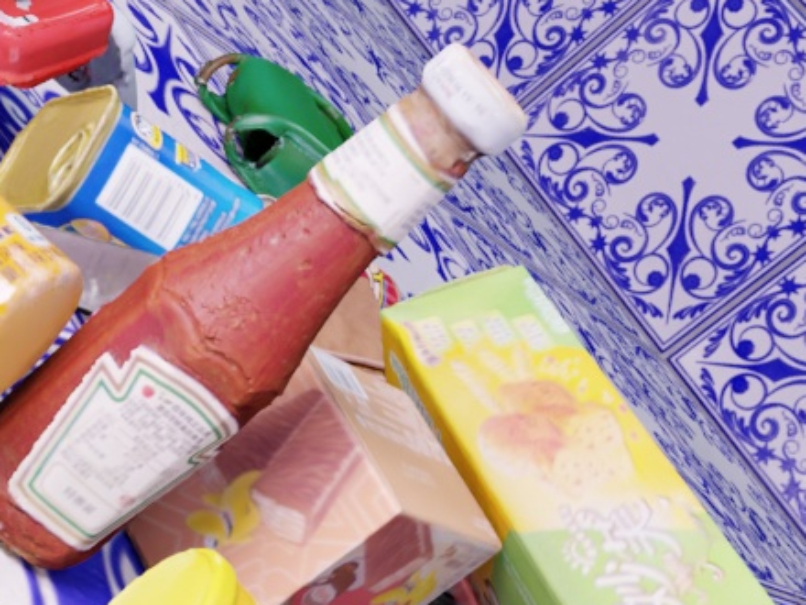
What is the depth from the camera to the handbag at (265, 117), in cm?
117.1
